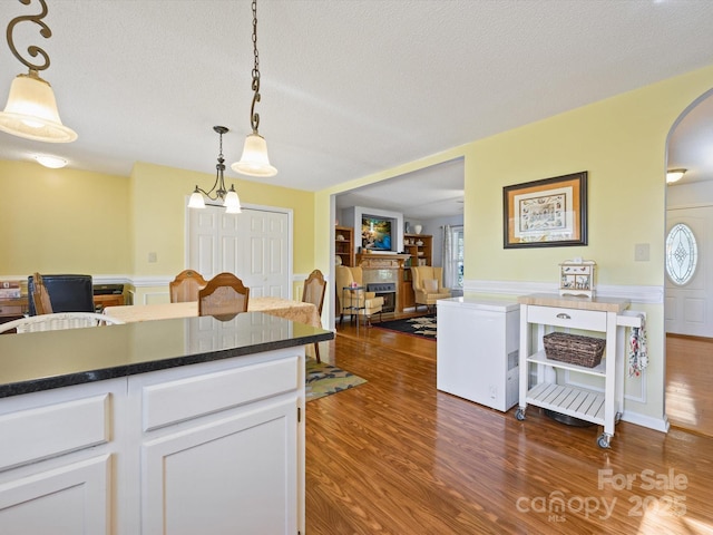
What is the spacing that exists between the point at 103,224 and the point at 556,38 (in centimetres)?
555

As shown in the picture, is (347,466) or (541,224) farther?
(541,224)

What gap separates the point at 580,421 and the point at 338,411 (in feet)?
5.74

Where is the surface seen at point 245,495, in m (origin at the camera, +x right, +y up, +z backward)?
(-0.36, -0.74, -1.04)

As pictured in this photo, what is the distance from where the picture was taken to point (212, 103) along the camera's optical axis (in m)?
2.47

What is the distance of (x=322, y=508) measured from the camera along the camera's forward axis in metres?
1.50

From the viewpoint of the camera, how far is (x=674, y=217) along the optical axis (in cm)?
502

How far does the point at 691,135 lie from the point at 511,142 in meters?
1.84

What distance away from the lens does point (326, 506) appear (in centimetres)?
151

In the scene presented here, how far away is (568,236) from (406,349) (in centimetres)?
238

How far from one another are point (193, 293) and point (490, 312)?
2.98 meters

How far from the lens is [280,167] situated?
4.13 m

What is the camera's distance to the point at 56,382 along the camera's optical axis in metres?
0.71

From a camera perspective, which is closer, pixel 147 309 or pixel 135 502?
pixel 135 502

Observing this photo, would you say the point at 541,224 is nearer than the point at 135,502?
No

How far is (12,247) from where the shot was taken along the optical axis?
3.97 meters

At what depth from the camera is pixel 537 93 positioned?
7.56 feet

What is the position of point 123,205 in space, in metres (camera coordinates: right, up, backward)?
(-3.46, 0.92, -4.72)

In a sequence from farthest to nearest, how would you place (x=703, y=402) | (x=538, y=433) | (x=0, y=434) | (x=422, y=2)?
(x=703, y=402) → (x=538, y=433) → (x=422, y=2) → (x=0, y=434)

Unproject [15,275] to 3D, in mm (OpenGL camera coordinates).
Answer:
(-4273, -105, -3980)

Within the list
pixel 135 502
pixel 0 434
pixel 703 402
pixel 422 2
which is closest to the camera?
pixel 0 434

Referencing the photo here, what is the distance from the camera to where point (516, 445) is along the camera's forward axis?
1997 millimetres

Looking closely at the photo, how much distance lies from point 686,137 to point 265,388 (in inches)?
177
